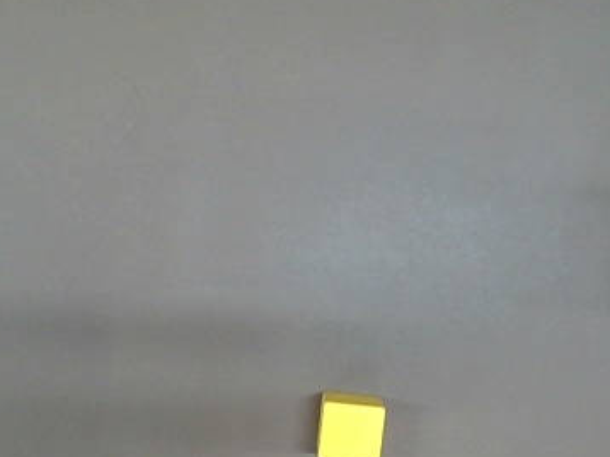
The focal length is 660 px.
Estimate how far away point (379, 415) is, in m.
0.53
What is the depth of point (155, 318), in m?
0.57
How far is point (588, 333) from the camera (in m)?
0.57
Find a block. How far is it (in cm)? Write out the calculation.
Position in the image: (350, 432)
Edges: (318, 426), (384, 432)
Apparent size = √((384 - 318)² + (432 - 426)²) = 66 px
True size ≈ 5.3 cm
Distance = focal length × true size / apparent size = 660 × 5.3 / 66 = 53.0 cm
